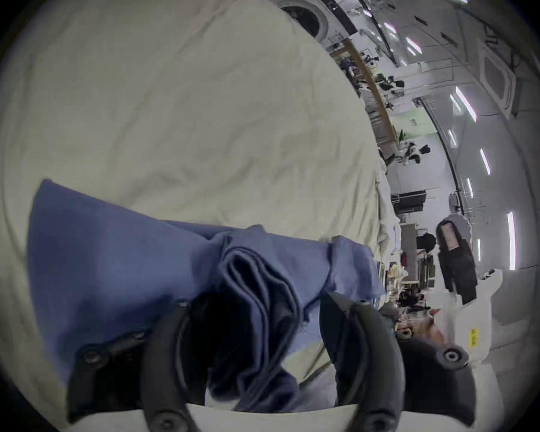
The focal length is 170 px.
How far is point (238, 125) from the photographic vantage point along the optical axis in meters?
0.152

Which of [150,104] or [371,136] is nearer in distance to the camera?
[150,104]

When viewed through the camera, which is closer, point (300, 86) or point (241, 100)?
point (241, 100)

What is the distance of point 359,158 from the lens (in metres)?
0.432

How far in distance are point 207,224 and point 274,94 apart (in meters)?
0.192

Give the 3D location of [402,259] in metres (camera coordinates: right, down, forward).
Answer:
(2.522, 0.828, 2.559)

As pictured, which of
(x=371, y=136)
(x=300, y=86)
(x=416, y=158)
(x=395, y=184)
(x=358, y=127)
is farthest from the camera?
(x=395, y=184)

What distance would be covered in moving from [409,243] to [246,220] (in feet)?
12.146

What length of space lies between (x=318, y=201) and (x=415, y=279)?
11.890 feet

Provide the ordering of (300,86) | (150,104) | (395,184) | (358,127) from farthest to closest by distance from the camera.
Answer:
(395,184)
(358,127)
(300,86)
(150,104)

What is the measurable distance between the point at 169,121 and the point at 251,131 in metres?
0.084

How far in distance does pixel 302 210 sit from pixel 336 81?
569 mm

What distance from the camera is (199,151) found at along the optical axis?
0.124 m

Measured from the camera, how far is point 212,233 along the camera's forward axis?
12.7 cm

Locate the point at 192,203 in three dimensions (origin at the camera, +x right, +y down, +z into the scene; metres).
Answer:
(-0.057, -0.009, 0.118)

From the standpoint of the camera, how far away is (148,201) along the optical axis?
0.310 ft

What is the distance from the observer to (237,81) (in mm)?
152

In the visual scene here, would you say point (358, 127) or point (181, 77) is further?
point (358, 127)

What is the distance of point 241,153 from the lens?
0.502ft

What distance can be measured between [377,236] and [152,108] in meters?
0.607

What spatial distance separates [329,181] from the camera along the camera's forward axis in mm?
277

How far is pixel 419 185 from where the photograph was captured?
3.456 m

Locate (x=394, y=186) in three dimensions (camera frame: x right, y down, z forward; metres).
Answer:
(3.439, -0.836, 3.910)
